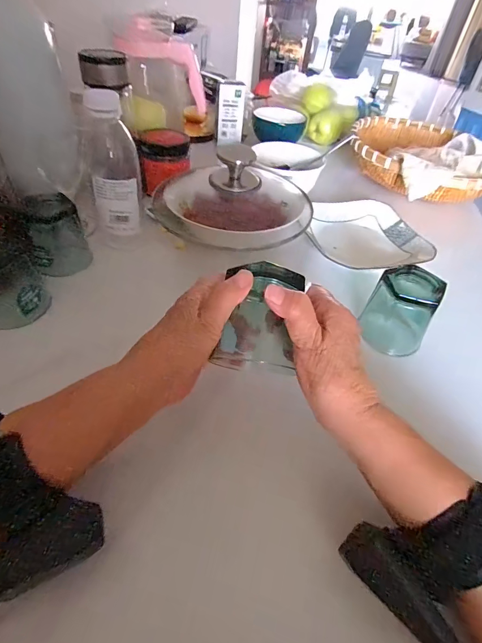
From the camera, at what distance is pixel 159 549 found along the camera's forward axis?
0.296 m

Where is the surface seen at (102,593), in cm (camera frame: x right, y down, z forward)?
(-10.7, 21.0, 26.7)

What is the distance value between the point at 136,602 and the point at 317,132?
93.4 centimetres

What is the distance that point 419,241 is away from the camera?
1.730 ft

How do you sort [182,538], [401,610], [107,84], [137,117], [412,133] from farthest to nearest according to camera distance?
[412,133], [137,117], [107,84], [182,538], [401,610]

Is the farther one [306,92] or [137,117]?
[306,92]

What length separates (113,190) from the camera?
0.430 meters

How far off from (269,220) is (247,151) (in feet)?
0.343

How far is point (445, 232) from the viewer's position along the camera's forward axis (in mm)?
671

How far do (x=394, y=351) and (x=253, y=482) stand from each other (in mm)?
218

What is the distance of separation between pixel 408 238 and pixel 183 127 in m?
0.578

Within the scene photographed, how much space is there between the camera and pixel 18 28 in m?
0.406

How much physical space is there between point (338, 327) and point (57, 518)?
22.6 centimetres

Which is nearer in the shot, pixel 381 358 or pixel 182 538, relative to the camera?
pixel 182 538

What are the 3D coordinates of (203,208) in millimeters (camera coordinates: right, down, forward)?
(-55, -167, 509)

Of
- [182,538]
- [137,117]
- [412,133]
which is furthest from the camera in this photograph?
[412,133]

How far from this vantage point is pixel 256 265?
0.281m

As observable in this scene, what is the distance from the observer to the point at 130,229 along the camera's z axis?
468 mm

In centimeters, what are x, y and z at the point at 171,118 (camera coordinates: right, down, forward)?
(-15.8, -46.1, 78.3)

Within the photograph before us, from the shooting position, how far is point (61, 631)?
0.241m

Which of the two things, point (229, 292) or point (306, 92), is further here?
point (306, 92)

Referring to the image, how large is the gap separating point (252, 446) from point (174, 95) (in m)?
0.762

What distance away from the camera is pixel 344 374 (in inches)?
9.15
